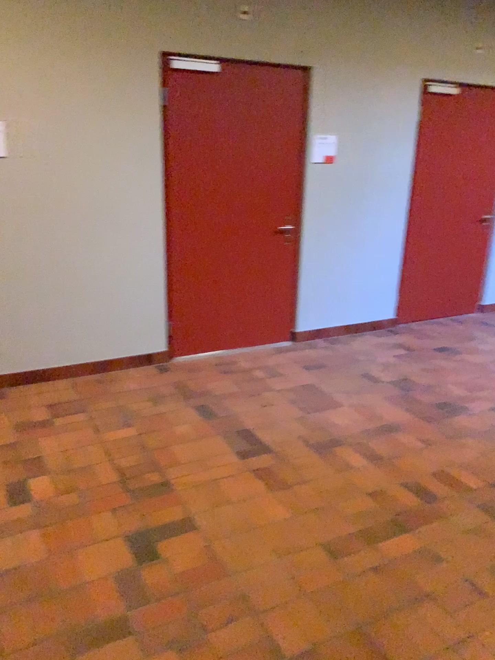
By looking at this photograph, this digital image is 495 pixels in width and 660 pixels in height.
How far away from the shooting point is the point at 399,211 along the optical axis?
15.6 feet

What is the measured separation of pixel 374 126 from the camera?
4.49 m

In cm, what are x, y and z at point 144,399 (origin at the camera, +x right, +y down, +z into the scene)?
(-66, 50, 357)

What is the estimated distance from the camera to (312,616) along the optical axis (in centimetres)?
194

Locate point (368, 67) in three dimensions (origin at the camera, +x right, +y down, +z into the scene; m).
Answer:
(0.96, -2.01, 4.30)

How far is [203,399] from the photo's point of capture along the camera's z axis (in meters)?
3.60

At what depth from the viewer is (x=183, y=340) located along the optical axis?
14.3ft

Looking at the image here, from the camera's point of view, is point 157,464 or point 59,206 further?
point 59,206

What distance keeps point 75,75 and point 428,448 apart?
3.08 m

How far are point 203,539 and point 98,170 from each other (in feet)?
8.12

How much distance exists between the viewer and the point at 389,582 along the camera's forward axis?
6.83ft

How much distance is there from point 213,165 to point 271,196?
541 mm

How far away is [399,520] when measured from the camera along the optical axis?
2438 mm

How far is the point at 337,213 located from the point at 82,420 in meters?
2.68

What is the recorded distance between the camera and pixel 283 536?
2.33 m

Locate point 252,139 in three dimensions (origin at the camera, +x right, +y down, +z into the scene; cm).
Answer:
(5, -138, 413)

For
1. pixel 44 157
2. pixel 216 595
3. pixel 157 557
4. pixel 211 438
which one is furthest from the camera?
pixel 44 157

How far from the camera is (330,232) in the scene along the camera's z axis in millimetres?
4664

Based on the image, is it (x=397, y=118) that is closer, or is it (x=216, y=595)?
(x=216, y=595)

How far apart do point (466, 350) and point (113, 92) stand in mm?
3375

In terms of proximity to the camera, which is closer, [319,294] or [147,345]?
[147,345]

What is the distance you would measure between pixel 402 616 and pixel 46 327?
284 cm

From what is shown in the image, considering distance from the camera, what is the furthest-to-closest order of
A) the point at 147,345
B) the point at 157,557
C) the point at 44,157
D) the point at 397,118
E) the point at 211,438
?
the point at 397,118
the point at 147,345
the point at 44,157
the point at 211,438
the point at 157,557
